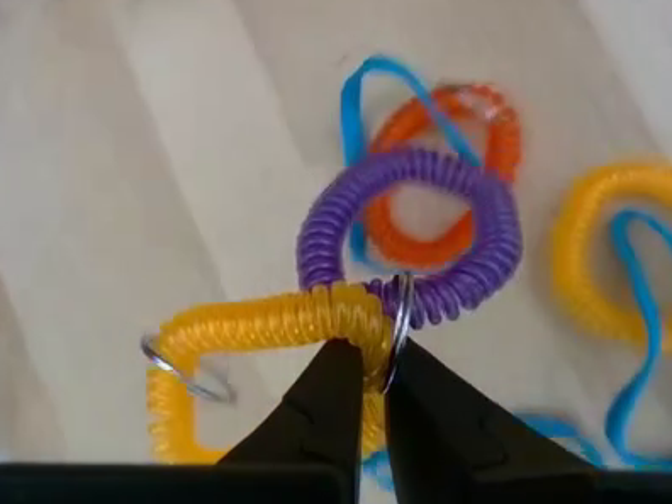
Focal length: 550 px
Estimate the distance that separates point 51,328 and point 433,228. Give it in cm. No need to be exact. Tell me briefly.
roughly 14 centimetres
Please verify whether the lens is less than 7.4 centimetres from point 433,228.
No
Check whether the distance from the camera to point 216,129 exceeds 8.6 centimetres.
Yes
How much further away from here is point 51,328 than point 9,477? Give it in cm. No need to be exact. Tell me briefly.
Estimated 15 centimetres.
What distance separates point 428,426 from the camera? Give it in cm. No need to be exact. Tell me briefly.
It's about 7 centimetres away.
